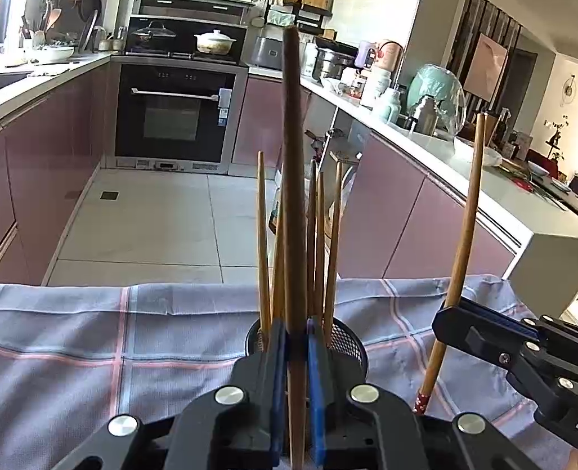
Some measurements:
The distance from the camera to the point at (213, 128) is 2.23 m.
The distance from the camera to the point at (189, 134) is 2.21 m.
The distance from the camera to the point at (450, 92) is 1.45 m.
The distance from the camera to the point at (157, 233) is 1.69 m.
